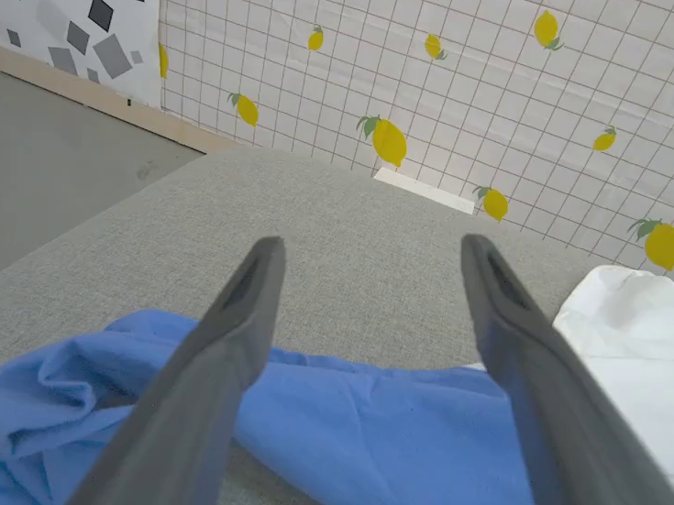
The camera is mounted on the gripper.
Question: Is the spot at (414, 204) nearer the camera than the spot at (663, 42) is?
Answer: yes

Question: Is the spot at (89, 119) nearer the camera than the spot at (173, 10) is?
Answer: no

Question: Is the spot at (359, 502) nearer the camera than the spot at (355, 298) is?
Answer: yes

Question: What's the distance from my viewpoint to the spot at (399, 487)?
Answer: roughly 19.1 cm

Question: Give an estimate of the distance between the spot at (89, 119) and the spot at (355, 298).
Answer: roughly 109.7 cm

